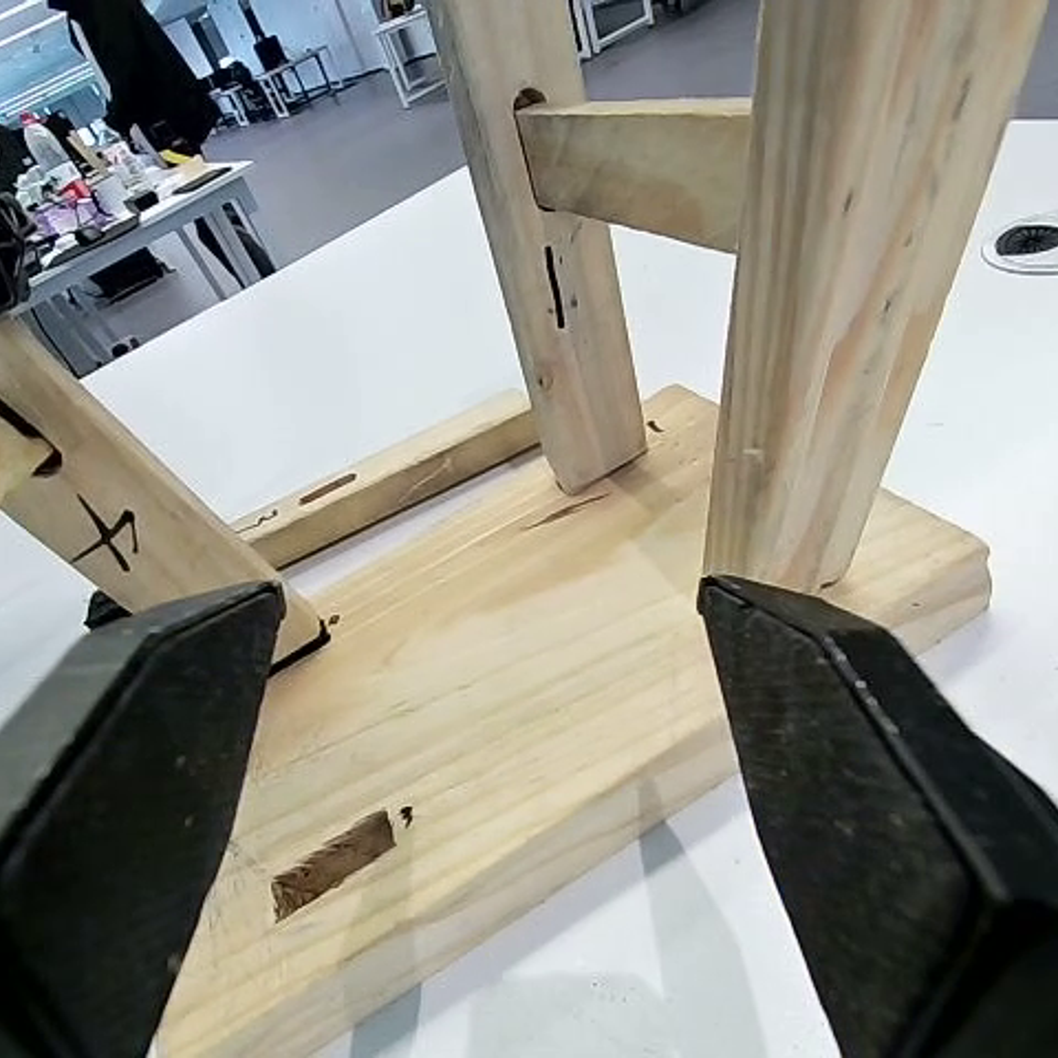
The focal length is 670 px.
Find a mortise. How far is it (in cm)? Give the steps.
Location: (325, 869)
Edge pixels: (273, 904), (390, 824)
Span in pixels = √((390 − 273)² + (904 − 824)²) = 142 px
Actual span ≈ 3.6 cm
Depth = focal length × actual span / span in pixels = 670 × 3.6 / 142 = 17.0 cm
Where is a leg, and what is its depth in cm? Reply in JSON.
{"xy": [882, 100], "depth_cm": 9.2}
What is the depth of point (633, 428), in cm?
25.4
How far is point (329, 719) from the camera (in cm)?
21.8
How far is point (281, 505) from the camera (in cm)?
33.5
